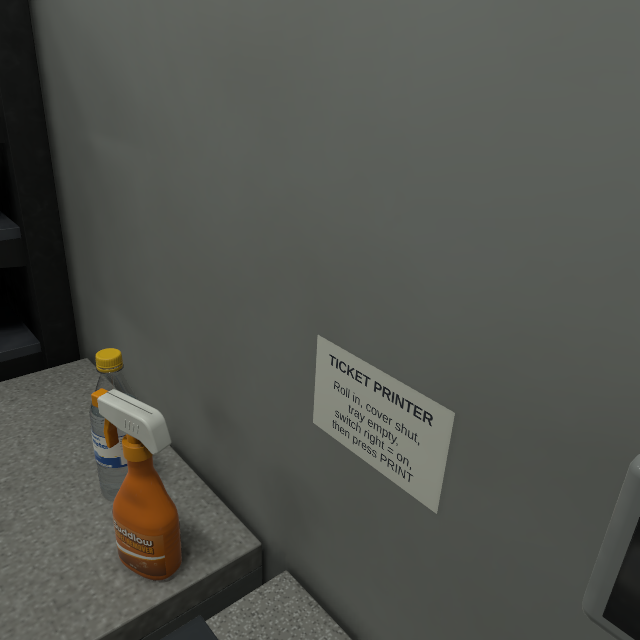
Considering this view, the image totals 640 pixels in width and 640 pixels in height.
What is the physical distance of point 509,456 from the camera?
0.400 metres

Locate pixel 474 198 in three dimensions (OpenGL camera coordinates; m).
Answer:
(0.101, 0.079, -0.372)

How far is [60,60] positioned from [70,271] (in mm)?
387

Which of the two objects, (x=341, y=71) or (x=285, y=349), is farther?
(x=285, y=349)

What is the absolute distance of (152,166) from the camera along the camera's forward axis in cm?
71.8

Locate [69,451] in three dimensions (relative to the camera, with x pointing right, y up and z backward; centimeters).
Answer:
(-38.3, -20.1, -87.2)

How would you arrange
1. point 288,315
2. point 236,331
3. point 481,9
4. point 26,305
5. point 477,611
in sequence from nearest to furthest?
point 481,9, point 477,611, point 288,315, point 236,331, point 26,305

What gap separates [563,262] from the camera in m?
0.336

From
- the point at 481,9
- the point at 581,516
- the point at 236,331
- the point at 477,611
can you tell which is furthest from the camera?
the point at 236,331

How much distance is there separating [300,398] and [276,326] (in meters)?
0.078

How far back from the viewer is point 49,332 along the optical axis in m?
1.114

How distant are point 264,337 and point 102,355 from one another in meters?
0.233

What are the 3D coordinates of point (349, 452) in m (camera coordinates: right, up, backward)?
(0.028, -0.126, -0.545)

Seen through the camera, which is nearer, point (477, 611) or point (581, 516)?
point (581, 516)

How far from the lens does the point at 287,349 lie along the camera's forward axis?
58.4 centimetres

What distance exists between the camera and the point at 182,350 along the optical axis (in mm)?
784

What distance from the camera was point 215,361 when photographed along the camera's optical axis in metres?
0.715

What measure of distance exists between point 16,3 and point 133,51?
1.222 ft

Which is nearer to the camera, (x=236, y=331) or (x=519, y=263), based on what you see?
(x=519, y=263)

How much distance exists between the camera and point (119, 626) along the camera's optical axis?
2.021 ft

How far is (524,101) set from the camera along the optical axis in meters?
0.330

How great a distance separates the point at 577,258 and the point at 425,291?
0.118 metres

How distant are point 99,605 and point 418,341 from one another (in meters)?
0.483
